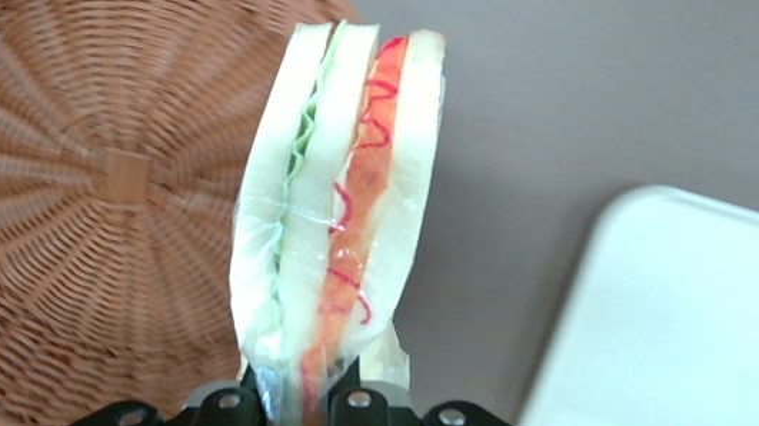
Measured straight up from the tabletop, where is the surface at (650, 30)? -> 0.000 meters
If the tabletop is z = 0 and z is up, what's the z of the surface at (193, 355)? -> 0.016 meters
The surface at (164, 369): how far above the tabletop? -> 0.017 meters
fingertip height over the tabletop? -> 0.154 meters
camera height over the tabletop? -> 0.304 meters
